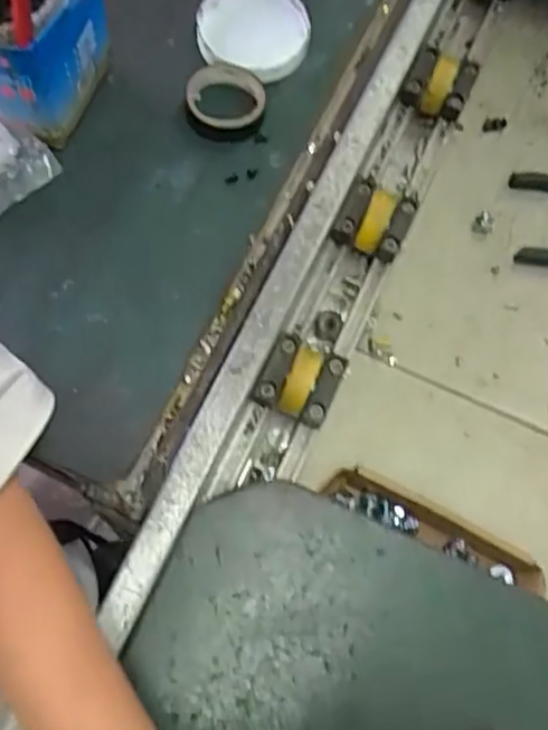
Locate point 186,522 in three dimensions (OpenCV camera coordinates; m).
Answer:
(-0.053, 0.094, 0.445)

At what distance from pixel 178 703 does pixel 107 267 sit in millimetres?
273

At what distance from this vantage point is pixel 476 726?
41.1 centimetres

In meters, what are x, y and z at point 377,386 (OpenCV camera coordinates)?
(0.078, 0.016, 0.569)

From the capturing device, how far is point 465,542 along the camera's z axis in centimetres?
52.5

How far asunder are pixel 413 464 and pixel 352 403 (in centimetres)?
6.2

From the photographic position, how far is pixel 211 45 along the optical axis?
21.20 inches

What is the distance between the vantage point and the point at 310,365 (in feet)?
1.681

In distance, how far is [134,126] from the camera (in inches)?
20.84

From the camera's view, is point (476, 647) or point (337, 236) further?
point (337, 236)

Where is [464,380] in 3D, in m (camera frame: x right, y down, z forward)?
(0.146, 0.011, 0.579)

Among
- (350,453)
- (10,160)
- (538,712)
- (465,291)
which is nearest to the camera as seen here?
(538,712)

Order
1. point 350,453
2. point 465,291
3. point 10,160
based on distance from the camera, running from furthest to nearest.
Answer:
1. point 465,291
2. point 350,453
3. point 10,160

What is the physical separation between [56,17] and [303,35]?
0.212 metres

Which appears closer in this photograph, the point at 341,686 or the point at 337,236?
the point at 341,686

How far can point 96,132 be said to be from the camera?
0.525 m

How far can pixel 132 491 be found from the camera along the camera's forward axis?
0.465 meters

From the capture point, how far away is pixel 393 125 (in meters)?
0.604

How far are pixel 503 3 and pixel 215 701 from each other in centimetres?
62.5

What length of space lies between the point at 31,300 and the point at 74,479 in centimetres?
12.3

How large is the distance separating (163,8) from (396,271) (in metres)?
0.283

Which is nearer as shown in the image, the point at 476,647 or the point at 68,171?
the point at 476,647

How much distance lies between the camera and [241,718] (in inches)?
16.31
